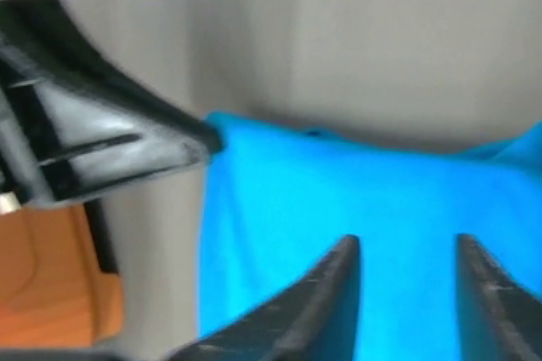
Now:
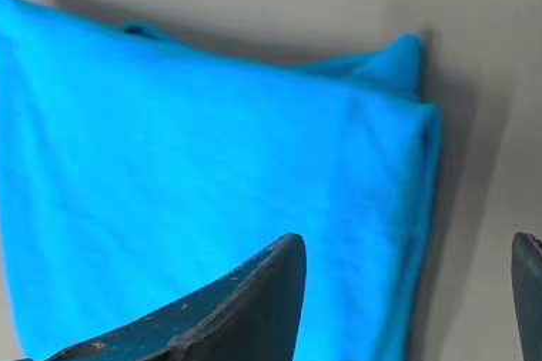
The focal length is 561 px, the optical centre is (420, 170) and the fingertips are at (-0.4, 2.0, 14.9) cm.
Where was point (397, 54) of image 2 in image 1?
[534, 138]
